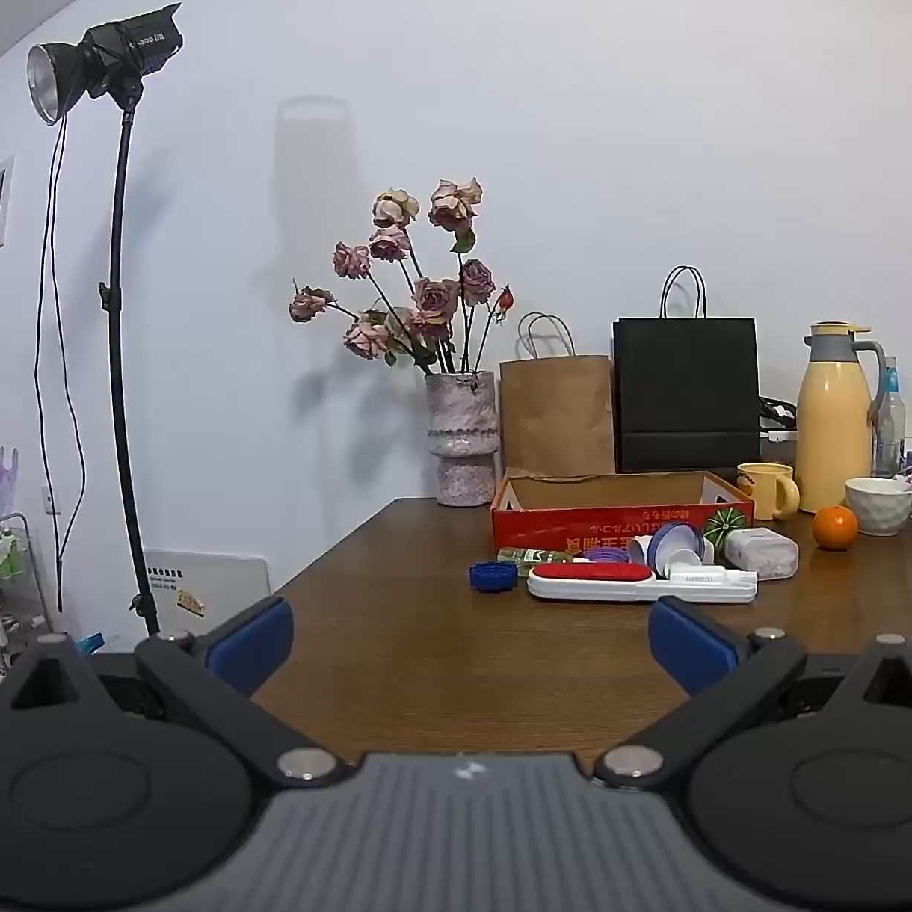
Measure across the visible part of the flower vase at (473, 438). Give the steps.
Actual span ≈ 12.5 cm
Opposite edges: (429, 440), (499, 437)
Span in the image = √((499 - 429)² + (440 - 437)²) = 70 px
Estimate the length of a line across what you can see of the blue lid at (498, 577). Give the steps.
Actual span ≈ 5.3 cm
Opposite edges: (469, 577), (517, 577)
Span in the image = 517 - 469 = 48 px
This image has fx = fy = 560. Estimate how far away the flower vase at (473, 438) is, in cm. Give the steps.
Distance from the camera = focal length · actual span / span in the image = 560 · 12.5 / 70 = 100.0 cm
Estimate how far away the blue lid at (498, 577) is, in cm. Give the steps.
Distance from the camera = focal length · actual span / span in the image = 560 · 5.3 / 48 = 61.8 cm
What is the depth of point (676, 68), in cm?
91.4
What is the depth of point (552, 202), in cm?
101.3
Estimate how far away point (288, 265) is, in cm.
112.4
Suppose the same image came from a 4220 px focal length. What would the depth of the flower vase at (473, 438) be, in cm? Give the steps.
Distance from the camera = focal length · actual span / span in the image = 4220 · 12.5 / 70 = 753.6 cm
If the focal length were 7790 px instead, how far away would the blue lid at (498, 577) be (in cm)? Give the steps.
Distance from the camera = focal length · actual span / span in the image = 7790 · 5.3 / 48 = 860.1 cm
